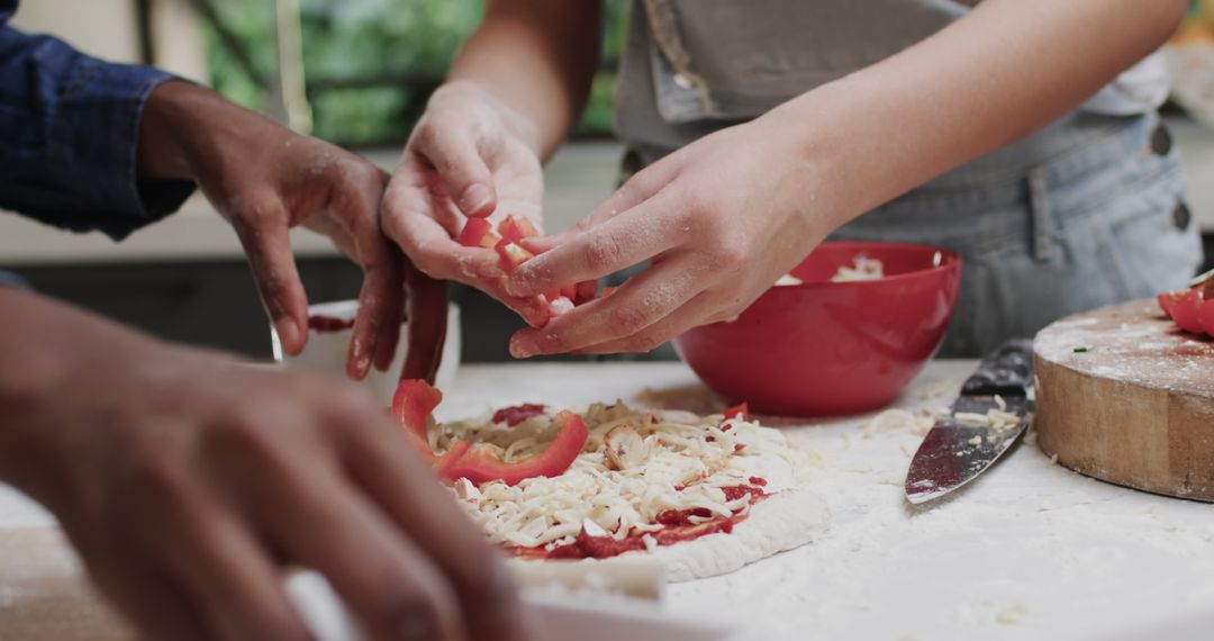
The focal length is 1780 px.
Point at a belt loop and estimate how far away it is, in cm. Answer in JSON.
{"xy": [1040, 215], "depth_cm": 123.0}
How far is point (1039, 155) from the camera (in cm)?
122.2
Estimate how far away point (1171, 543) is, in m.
0.867
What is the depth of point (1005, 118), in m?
1.059
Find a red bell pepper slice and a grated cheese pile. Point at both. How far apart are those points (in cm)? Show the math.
Red bell pepper slice: pixel (530, 466), depth ≈ 93.5 cm
Grated cheese pile: pixel (626, 478), depth ≈ 91.3 cm
Gap across the image ≈ 5.1 cm
Depth gap = 93.5 - 91.3 = 2.2 cm
Straight-line distance = √(gap across the image² + depth gap²) = √(5.1² + 2.2²) = 5.6 cm
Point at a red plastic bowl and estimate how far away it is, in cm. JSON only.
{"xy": [833, 333], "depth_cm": 105.9}
